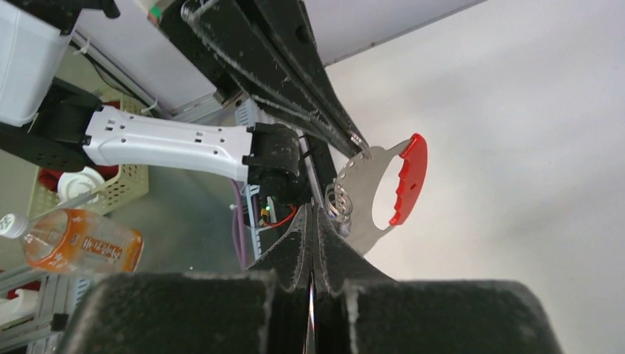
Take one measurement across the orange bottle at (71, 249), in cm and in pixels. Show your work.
Real size ≈ 9.3 cm
Endpoints: (71, 209), (71, 273)
Size in pixels = 273 − 209 = 64 px
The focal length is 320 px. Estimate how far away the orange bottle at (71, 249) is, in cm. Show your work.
Distance = focal length × real size ÷ size in pixels = 320 × 9.3 ÷ 64 = 46.5 cm
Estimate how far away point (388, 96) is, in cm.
57.6
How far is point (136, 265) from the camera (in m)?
0.561
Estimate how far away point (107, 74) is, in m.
0.598
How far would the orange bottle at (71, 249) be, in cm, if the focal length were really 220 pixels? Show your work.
Distance = focal length × real size ÷ size in pixels = 220 × 9.3 ÷ 64 = 32.0 cm
